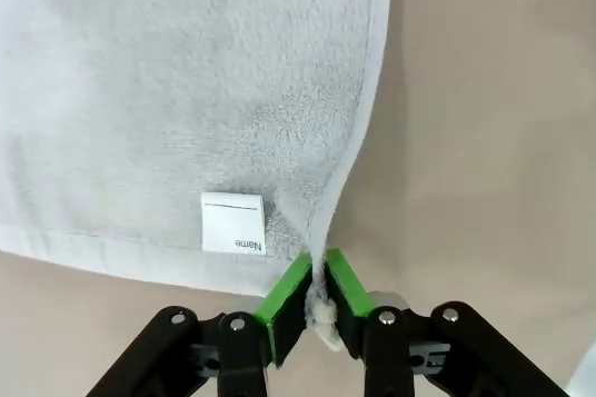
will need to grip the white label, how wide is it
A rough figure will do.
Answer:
1 in
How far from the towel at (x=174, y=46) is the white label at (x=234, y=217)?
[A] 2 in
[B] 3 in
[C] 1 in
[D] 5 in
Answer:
[B] 3 in
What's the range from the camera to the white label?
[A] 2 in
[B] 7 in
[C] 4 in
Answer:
[B] 7 in
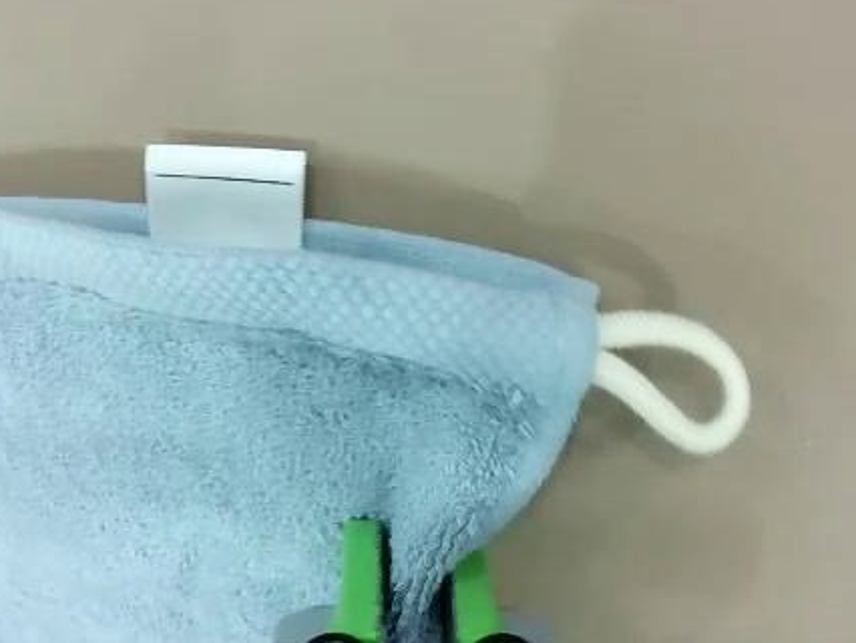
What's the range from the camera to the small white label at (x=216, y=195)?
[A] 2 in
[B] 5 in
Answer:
[B] 5 in
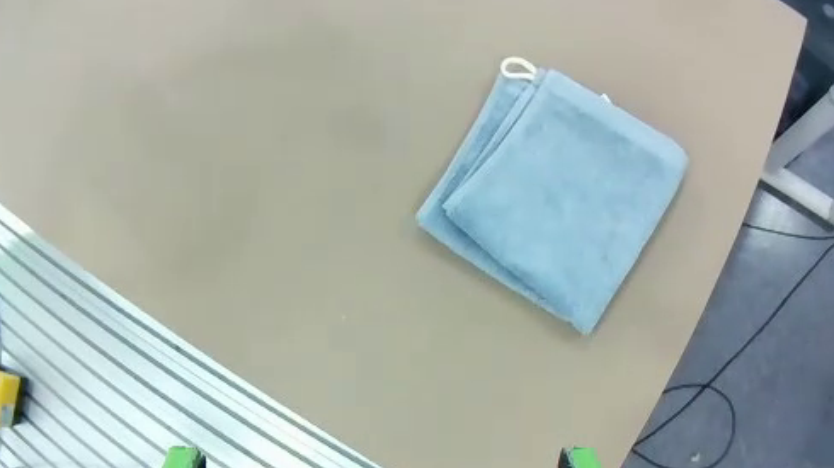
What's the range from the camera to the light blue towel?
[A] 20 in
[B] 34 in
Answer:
[A] 20 in
